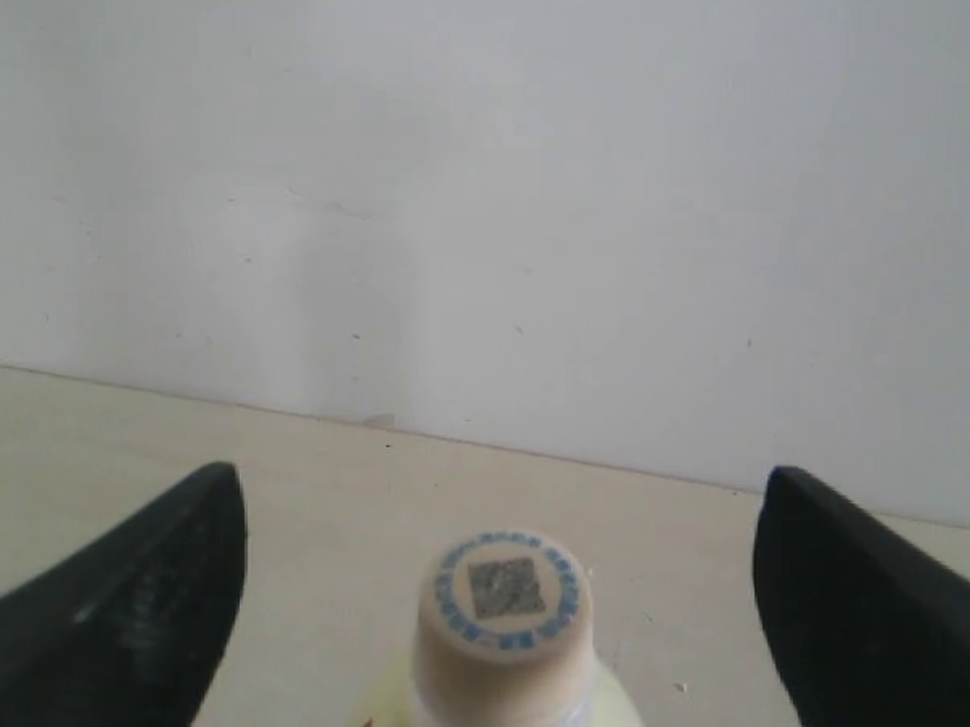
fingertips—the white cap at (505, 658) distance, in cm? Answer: 2.2 centimetres
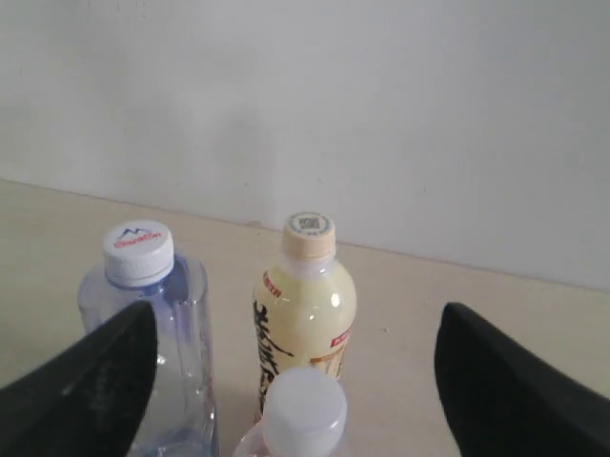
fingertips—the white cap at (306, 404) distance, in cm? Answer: 7.1 centimetres
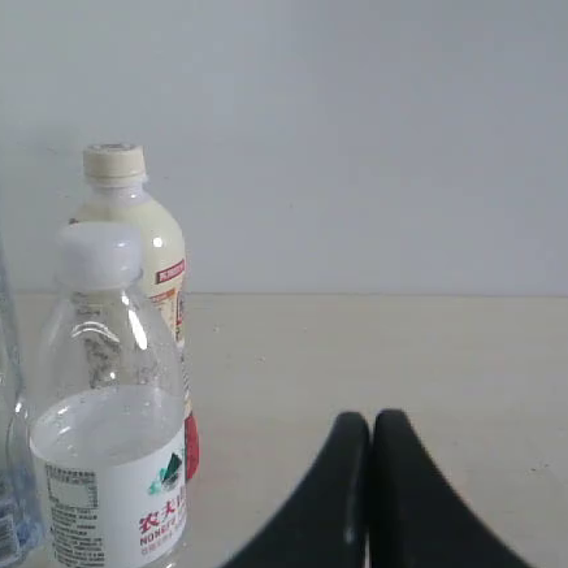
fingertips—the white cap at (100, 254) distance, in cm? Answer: 17.2 centimetres
